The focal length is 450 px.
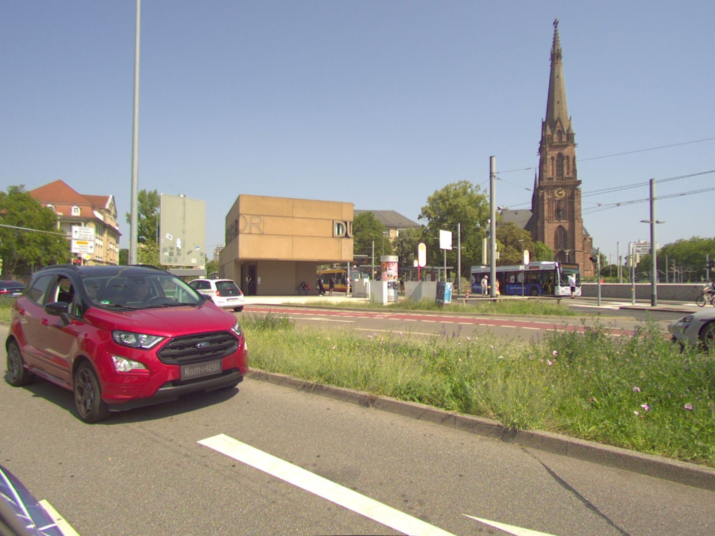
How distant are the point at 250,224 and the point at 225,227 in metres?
11.3

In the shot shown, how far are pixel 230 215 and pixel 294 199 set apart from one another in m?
7.69

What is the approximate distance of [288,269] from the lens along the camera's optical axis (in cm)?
3814

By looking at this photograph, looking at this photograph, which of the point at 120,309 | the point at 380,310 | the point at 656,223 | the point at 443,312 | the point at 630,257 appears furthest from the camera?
the point at 630,257

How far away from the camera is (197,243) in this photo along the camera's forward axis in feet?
36.3

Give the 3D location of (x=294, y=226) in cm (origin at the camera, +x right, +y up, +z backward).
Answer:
(-492, 318, -3488)

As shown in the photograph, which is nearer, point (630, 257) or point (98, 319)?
point (98, 319)

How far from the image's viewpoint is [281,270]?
37933mm

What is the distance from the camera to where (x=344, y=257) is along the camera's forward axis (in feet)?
119

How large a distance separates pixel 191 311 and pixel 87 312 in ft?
3.40

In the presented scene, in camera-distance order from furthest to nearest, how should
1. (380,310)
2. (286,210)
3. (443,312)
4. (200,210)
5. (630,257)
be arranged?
1. (286,210)
2. (630,257)
3. (380,310)
4. (443,312)
5. (200,210)

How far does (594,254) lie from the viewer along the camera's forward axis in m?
27.1

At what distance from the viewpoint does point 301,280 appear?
3902 centimetres

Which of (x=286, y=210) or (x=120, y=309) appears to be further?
(x=286, y=210)

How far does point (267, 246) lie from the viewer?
34.0m

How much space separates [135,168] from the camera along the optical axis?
1213cm

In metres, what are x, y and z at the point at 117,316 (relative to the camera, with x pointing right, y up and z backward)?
(-2.52, -0.50, -4.73)

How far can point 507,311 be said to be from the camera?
1746 cm

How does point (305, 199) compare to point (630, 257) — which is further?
point (305, 199)

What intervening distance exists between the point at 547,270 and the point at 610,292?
10.5m

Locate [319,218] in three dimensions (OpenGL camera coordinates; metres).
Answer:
(-3.02, 3.88, -35.63)

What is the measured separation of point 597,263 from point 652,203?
435 centimetres

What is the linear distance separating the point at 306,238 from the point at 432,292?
55.8 feet
